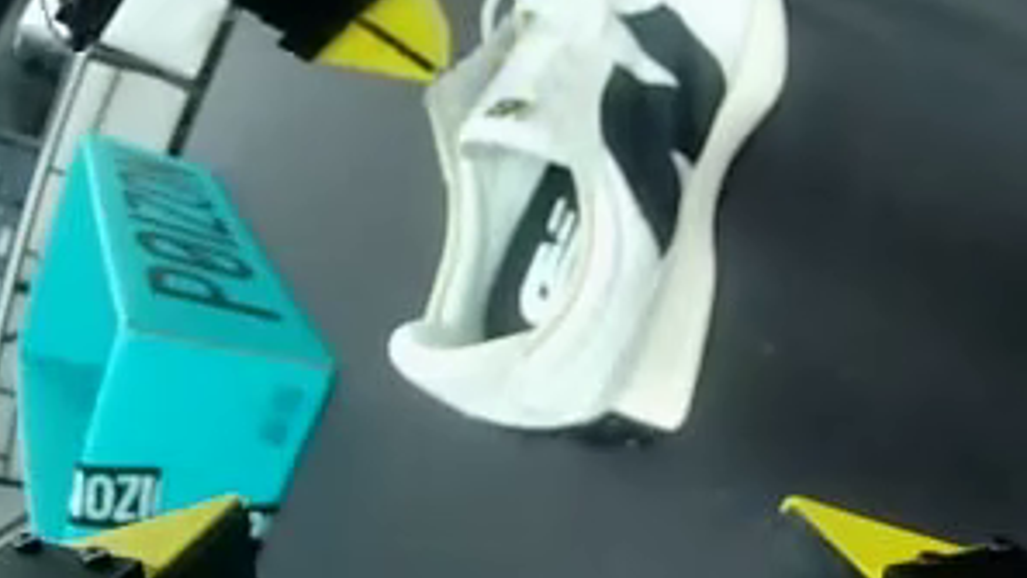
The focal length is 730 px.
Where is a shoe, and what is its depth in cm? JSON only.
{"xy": [599, 167], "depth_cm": 26.3}
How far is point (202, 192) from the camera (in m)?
0.67
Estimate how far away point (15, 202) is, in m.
2.25
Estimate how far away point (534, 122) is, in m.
0.27
